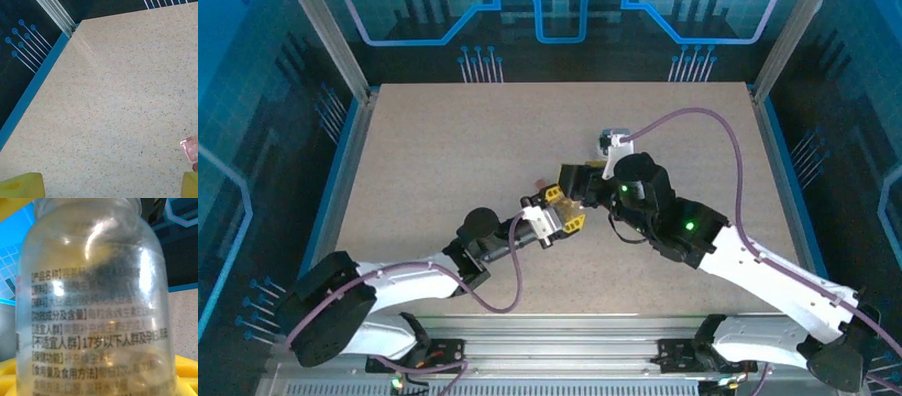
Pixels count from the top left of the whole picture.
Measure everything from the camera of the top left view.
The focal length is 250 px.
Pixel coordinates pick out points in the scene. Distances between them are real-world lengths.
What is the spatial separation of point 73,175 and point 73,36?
481 mm

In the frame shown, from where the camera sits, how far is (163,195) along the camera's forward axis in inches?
15.26

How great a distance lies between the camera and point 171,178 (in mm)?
395

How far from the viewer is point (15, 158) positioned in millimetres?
626

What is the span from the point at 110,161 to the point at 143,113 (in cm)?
11.4

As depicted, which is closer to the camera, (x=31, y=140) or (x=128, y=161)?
(x=128, y=161)

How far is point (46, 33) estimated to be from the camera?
85.5 cm

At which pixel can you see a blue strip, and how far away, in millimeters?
(8, 128), 732 millimeters

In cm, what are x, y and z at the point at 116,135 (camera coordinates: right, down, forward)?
(3.6, 7.1, 50.1)

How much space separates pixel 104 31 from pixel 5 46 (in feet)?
0.96

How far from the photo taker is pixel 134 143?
469 mm

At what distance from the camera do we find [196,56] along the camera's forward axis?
0.51 meters

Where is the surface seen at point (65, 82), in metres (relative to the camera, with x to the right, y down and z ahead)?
(-0.090, -0.046, 0.698)

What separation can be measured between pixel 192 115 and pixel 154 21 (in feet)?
1.03

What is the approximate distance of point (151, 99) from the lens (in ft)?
1.66

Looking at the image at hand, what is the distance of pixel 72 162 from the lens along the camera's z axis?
0.52m

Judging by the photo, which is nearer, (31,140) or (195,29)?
(195,29)

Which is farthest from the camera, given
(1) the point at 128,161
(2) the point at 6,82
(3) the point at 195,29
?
(2) the point at 6,82
